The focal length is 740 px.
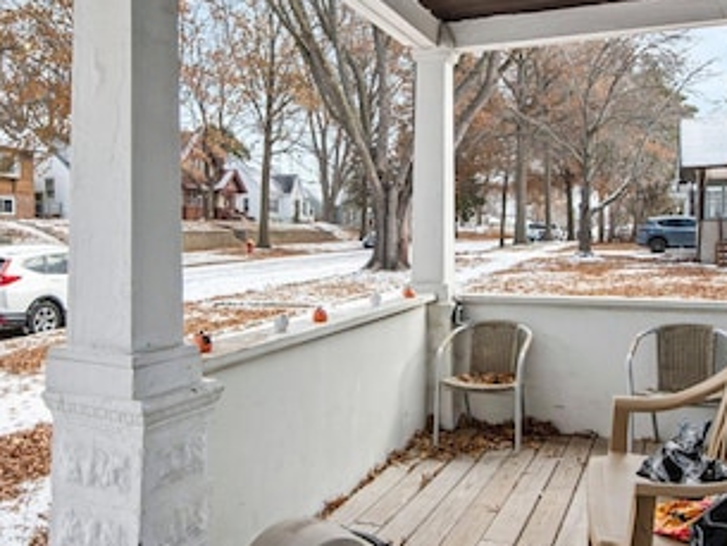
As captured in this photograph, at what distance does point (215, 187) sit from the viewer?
30305mm

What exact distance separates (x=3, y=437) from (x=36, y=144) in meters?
16.4

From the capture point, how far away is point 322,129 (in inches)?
907

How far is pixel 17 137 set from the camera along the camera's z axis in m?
17.8

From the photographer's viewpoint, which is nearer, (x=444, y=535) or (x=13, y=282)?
(x=444, y=535)

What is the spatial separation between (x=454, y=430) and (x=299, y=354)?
1867 millimetres

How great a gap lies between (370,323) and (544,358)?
1.41 meters

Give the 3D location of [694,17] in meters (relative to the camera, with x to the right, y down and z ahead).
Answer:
(1.81, -1.40, 4.12)

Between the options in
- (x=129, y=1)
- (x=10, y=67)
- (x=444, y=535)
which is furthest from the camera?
(x=10, y=67)

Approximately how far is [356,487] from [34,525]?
1.50 metres

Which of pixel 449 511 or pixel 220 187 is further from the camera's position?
pixel 220 187

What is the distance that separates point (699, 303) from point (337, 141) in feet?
68.9

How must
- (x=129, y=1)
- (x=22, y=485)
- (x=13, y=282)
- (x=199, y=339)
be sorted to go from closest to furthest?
(x=129, y=1)
(x=199, y=339)
(x=22, y=485)
(x=13, y=282)

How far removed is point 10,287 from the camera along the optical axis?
8046 mm

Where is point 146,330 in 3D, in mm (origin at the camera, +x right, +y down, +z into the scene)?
(-575, 151, 1942)

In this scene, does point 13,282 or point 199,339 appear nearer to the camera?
point 199,339

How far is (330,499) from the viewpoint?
3299 mm

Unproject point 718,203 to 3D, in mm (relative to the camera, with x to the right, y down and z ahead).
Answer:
(4916, -959, 10461)

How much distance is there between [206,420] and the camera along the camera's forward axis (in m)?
2.13

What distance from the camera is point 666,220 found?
16.3 meters

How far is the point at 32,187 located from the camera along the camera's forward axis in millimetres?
26323

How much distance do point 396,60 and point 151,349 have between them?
456 inches

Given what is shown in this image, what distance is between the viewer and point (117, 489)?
1897 millimetres
